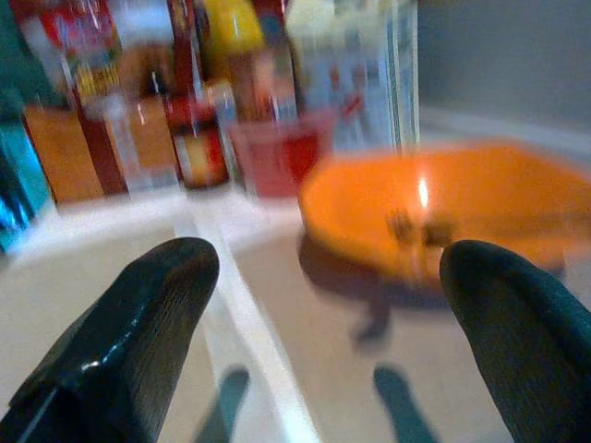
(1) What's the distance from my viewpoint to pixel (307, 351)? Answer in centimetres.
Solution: I'd say 21.3 cm.
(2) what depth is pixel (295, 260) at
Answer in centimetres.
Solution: The camera is 29.8 cm from pixel (295, 260).
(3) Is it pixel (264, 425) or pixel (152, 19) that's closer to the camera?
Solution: Looks like pixel (264, 425).
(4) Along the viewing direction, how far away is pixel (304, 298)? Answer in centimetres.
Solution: Depth: 25.6 cm.
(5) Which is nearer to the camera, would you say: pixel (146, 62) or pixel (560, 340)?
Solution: pixel (560, 340)
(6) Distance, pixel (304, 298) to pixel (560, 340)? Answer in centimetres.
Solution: Estimated: 20.2 cm.
